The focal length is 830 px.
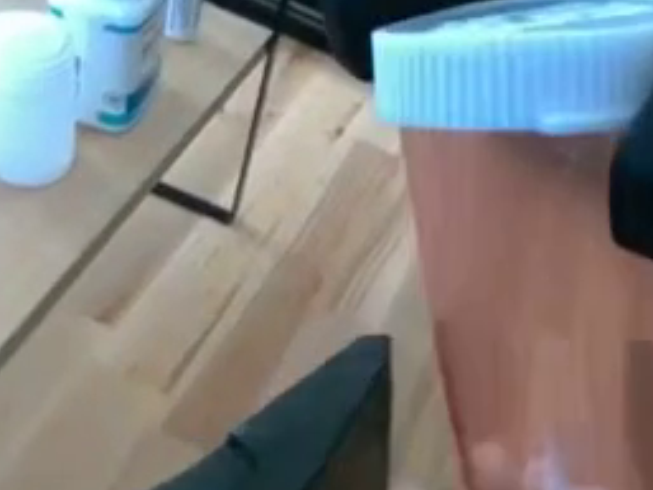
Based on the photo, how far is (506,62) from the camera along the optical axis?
2.63 inches

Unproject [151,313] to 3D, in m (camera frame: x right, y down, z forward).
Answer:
(-0.098, 0.039, 0.495)

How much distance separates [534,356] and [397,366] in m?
0.430

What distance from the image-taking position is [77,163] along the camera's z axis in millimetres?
355

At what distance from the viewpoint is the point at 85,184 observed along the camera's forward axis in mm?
348

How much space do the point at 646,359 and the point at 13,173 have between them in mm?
301

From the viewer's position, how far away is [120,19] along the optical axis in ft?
1.099

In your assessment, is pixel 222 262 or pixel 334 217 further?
pixel 334 217

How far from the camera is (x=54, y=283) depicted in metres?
0.315

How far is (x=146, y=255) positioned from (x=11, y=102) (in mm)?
214

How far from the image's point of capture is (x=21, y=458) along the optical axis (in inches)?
16.65

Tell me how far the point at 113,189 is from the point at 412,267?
0.260 metres

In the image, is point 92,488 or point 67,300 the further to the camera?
point 67,300

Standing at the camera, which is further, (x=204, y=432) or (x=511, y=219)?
(x=204, y=432)

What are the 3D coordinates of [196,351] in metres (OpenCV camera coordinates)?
(-0.071, 0.060, 0.483)

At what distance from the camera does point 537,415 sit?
81 mm

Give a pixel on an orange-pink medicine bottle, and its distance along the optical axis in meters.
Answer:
(550, 410), 0.081 meters

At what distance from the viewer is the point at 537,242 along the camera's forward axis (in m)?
0.074
